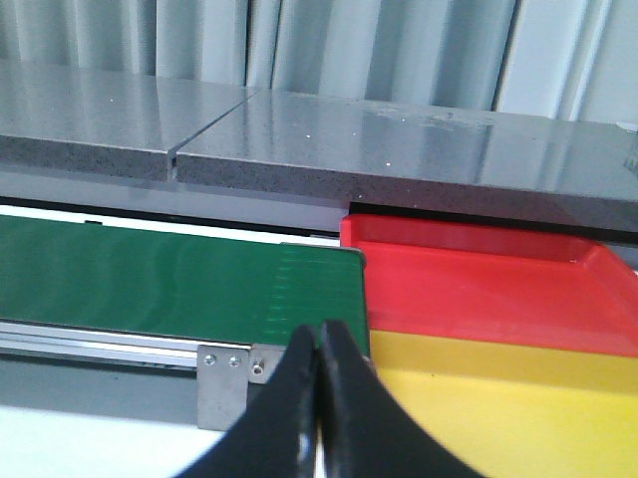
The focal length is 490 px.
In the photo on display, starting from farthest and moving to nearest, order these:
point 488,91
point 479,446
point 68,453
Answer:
point 488,91 → point 479,446 → point 68,453

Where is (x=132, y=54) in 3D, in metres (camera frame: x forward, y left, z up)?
(1.223, 0.455, 0.428)

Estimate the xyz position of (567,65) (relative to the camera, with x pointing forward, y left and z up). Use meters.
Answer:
(1.117, -0.567, 0.366)

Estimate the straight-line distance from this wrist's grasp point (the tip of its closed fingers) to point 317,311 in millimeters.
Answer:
240

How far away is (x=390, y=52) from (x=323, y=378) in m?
1.225

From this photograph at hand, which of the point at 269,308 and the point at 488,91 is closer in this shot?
the point at 269,308

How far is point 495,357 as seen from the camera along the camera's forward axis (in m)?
0.399

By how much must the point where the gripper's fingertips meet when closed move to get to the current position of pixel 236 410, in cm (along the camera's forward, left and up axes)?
(21.1, 5.6, -9.0)

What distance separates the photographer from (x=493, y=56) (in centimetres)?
115.6

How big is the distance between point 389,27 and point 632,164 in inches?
25.86

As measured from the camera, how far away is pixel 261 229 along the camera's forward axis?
63.9cm

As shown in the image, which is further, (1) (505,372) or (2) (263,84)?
(2) (263,84)

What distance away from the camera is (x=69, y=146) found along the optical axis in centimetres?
59.3

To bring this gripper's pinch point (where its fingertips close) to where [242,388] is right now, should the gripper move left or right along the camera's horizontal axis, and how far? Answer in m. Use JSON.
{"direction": "left", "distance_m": 0.050}

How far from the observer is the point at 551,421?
0.365m

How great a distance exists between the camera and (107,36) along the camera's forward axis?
4.032 ft

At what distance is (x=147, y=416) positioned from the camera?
0.340 m

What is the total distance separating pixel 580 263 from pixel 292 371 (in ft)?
2.023

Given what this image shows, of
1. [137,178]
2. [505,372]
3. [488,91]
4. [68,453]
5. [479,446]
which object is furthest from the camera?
[488,91]

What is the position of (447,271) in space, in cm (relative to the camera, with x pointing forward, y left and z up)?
(57.3, -15.3, -5.1)

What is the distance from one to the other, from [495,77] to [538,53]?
0.329 ft

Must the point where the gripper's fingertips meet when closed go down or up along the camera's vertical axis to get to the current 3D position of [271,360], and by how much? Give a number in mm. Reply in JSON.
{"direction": "down", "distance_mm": 52}

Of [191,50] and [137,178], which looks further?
[191,50]

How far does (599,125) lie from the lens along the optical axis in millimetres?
1094

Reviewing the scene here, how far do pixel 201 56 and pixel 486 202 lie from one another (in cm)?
89.4

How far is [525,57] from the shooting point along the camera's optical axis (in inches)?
44.33

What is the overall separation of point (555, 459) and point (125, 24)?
1.255 meters
